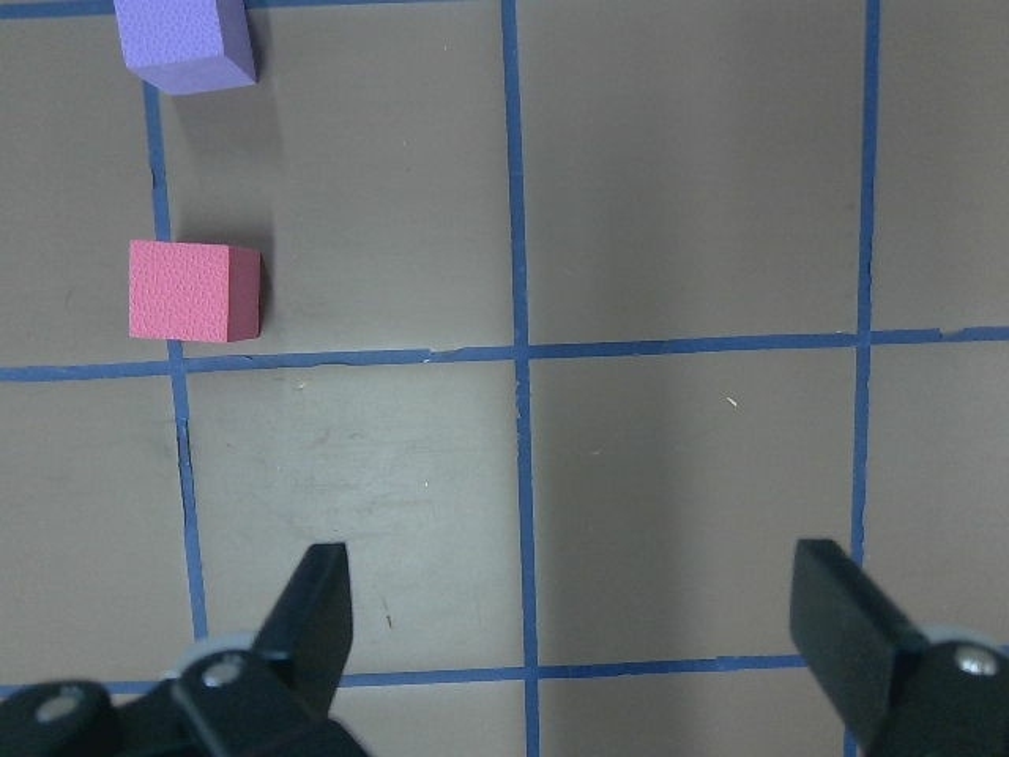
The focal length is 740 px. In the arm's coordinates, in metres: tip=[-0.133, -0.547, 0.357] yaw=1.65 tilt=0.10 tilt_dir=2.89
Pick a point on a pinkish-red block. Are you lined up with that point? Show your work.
Pinkish-red block: pixel (194, 292)
Going straight down, the gripper lands at: (528, 376)
Gap right in the picture: about -0.204 m
Gap up in the picture: about 0.061 m
Picture right, in the arm's axes = (cos(yaw), sin(yaw)) = (cos(1.65), sin(1.65)) = (-0.079, 0.997)
Picture up, in the arm's axes = (-sin(yaw), cos(yaw)) = (-0.997, -0.079)
Move = gap right * picture right + gap up * picture up = -0.204 * (-0.079, 0.997) + 0.061 * (-0.997, -0.079) = (-0.045, -0.208) m
Target = tip + move = (-0.133, -0.547) + (-0.045, -0.208) = (-0.178, -0.755) m
Distance to move = sqrt((-0.045)^2 + (-0.208)^2) = 0.213 m
Lined up (within 0.02 m)? 0.213 >= 0.02, so no
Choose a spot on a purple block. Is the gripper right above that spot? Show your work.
Purple block: pixel (180, 40)
Going straight down, the gripper lands at: (528, 376)
Gap right in the picture: about -0.200 m
Gap up in the picture: about 0.206 m
Picture right, in the arm's axes = (cos(yaw), sin(yaw)) = (cos(1.65), sin(1.65)) = (-0.079, 0.997)
Picture up, in the arm's axes = (-sin(yaw), cos(yaw)) = (-0.997, -0.079)
Move = gap right * picture right + gap up * picture up = -0.200 * (-0.079, 0.997) + 0.206 * (-0.997, -0.079) = (-0.190, -0.216) m
Target = tip + move = (-0.133, -0.547) + (-0.190, -0.216) = (-0.323, -0.763) m
Distance to move = sqrt((-0.190)^2 + (-0.216)^2) = 0.288 m
Lined up (within 0.02 m)? 0.288 >= 0.02, so no
